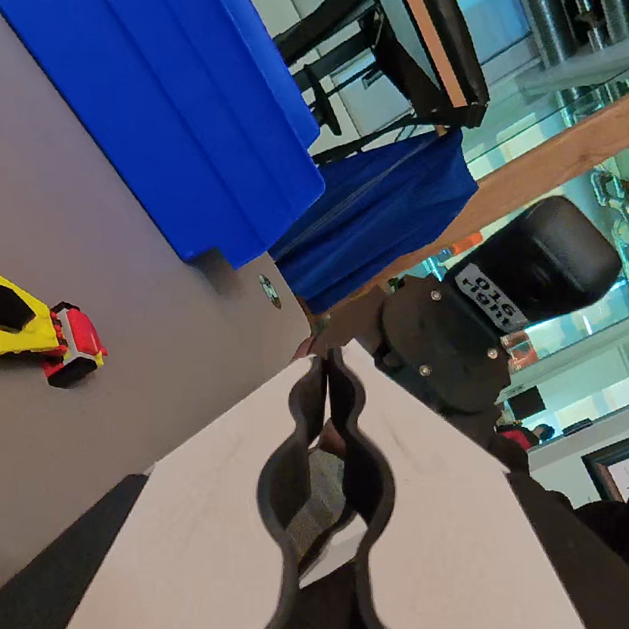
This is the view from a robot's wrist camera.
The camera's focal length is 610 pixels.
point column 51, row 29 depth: 351 mm
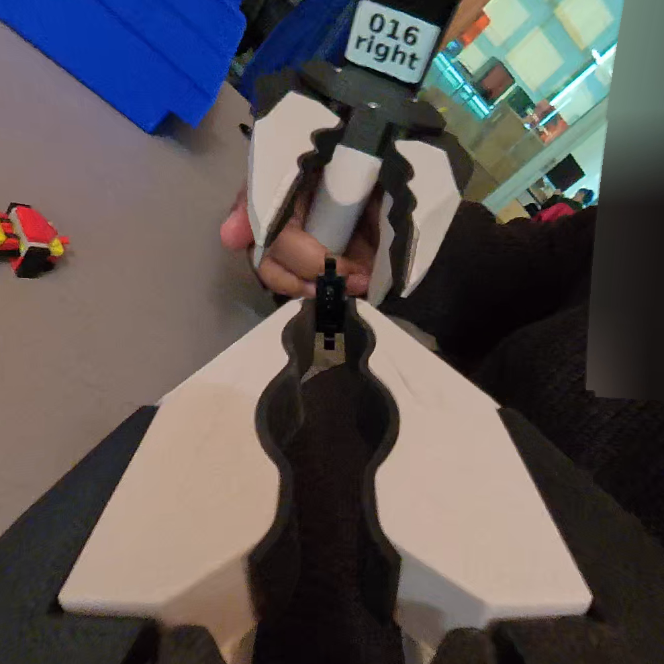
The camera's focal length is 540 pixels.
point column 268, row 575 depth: 69 mm
